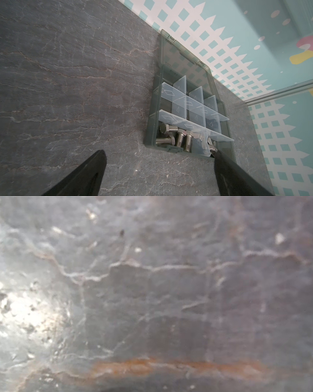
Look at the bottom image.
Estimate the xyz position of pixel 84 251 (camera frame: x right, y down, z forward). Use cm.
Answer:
(-2.0, -1.1, 6.9)

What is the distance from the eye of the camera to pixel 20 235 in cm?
6.5

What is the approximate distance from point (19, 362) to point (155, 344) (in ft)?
0.153

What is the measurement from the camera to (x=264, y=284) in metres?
0.077

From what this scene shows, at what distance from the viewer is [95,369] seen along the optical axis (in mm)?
78

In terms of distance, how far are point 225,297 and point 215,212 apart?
0.021 meters

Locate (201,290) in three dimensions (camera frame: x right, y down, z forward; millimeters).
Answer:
(11, -1, 75)

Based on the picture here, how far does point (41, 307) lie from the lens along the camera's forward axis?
71mm

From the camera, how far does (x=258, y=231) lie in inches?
2.87

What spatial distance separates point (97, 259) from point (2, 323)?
0.123ft

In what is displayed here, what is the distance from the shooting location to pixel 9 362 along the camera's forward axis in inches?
2.93

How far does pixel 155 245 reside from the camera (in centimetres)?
7.1

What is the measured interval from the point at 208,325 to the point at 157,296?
0.017 m

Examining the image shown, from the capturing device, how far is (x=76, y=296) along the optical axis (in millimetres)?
71

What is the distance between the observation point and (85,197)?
0.065m

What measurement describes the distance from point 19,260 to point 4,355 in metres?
0.032

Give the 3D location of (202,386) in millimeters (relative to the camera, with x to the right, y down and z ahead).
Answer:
(14, 28, 84)

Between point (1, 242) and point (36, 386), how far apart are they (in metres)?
0.047
